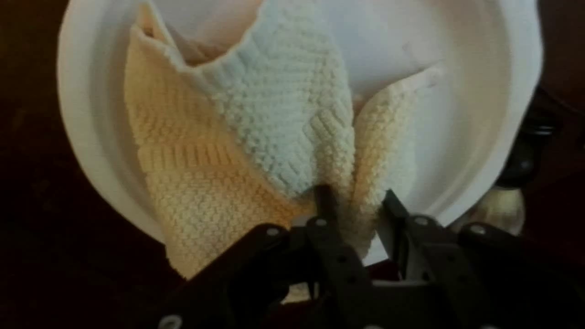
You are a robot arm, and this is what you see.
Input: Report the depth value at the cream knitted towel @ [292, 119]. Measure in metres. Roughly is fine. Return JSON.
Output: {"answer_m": 0.15}
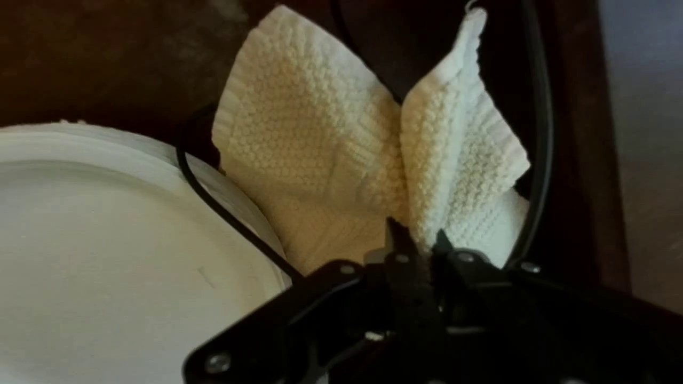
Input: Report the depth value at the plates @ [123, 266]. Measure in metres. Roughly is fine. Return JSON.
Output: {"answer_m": 0.25}
